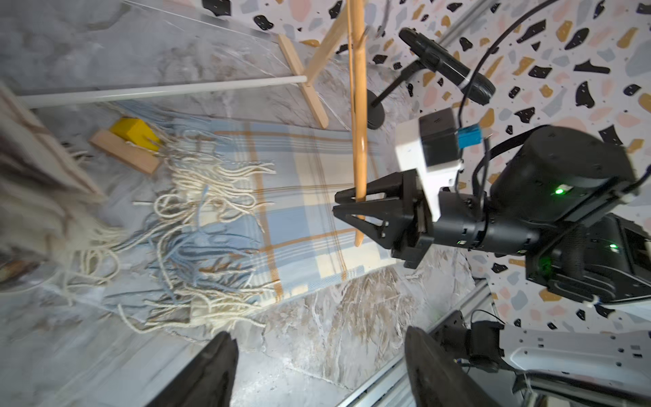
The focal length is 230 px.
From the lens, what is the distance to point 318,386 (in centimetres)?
38.4

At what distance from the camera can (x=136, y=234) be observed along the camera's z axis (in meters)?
0.30

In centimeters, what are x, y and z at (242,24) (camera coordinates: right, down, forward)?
(-17.4, -38.3, 49.9)

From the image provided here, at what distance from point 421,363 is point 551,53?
0.85 m

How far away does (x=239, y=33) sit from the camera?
1.585 ft

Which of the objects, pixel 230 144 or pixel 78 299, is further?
pixel 230 144

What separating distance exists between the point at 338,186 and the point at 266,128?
182 mm

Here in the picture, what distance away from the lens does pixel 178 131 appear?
13.71 inches

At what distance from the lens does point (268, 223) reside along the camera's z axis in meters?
0.39

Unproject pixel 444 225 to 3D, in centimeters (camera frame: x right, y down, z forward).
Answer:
(12.1, 1.3, 22.5)

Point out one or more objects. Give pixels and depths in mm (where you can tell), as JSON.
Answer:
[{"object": "hanger", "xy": [359, 123]}, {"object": "yellow block", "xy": [134, 132], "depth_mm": 309}]

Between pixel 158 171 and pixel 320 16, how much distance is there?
0.49 m

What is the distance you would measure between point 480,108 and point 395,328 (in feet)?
2.17

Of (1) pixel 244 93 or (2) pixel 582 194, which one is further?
(1) pixel 244 93

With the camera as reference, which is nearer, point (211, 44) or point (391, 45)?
point (211, 44)

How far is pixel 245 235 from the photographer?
362 mm

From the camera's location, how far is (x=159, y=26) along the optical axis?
0.39m

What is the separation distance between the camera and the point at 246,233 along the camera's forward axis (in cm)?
36.3
